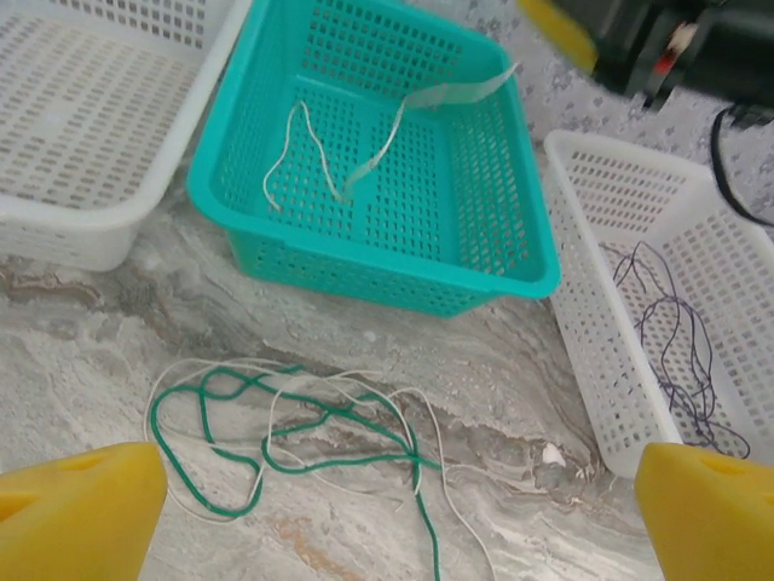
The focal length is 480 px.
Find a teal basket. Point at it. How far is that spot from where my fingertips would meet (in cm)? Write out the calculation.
Where the fingertips would meet: pixel (399, 469), depth ≈ 9.3 cm
Teal basket: pixel (508, 285), depth ≈ 32.5 cm
Ahead = object depth - fingertip depth = 32.5 - 9.3 = 23.2 cm
Right of the fingertips ≈ 7.8 cm
Down from the fingertips ≈ -3.9 cm
Total distance = sqrt(ahead^2 + right^2 + down^2) = sqrt(23.2^2 + 7.8^2 + (-3.9)^2) = 24.8 cm
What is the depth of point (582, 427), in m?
0.414
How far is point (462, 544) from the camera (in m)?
0.325
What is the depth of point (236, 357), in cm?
34.1
